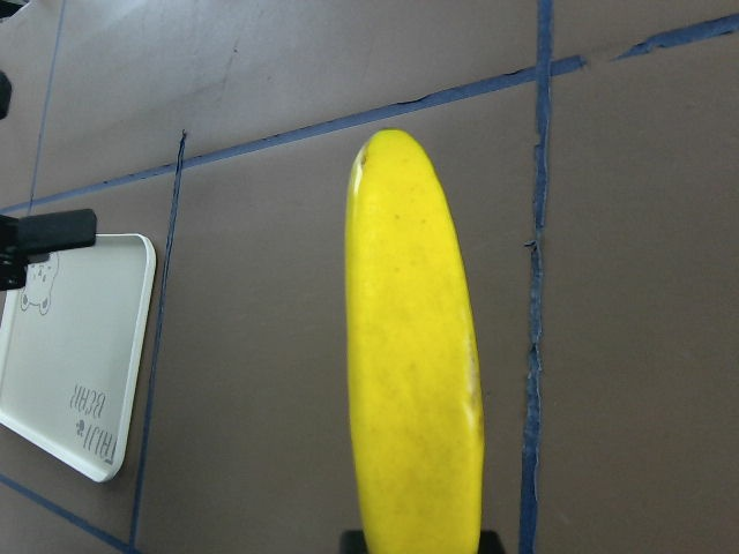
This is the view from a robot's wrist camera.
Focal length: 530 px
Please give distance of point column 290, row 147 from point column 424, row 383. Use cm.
approx. 39.5 centimeters
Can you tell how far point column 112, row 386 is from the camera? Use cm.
approx. 59.5 centimeters
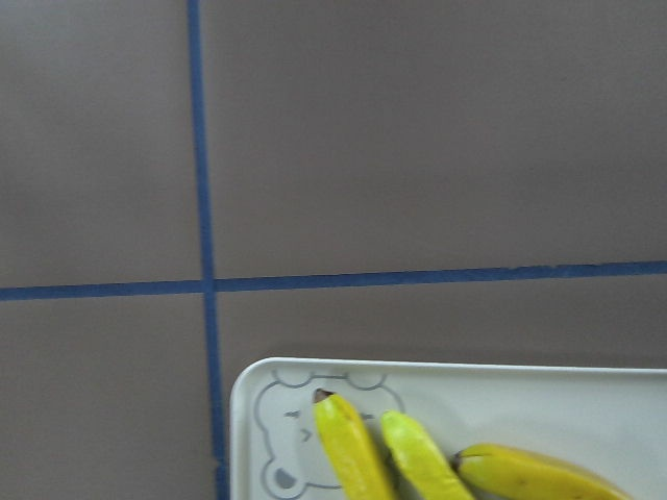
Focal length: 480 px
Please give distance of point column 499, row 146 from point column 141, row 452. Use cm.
approx. 37.0 centimeters
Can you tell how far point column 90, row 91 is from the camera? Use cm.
approx. 39.7 centimeters
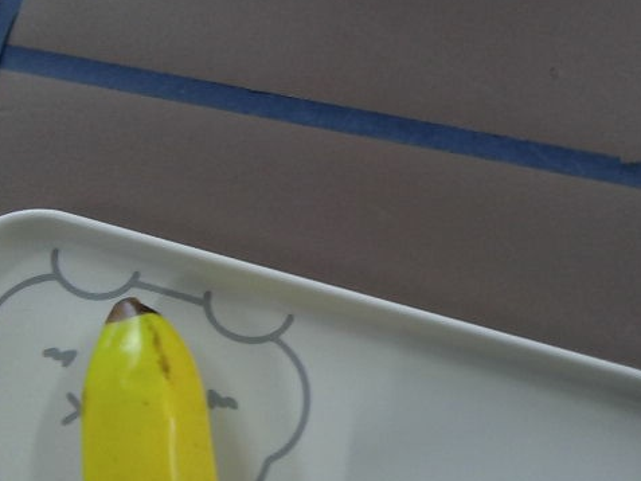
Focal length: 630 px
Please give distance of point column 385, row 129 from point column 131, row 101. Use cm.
approx. 9.3 centimeters
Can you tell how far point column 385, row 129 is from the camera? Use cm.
approx. 22.6 centimeters
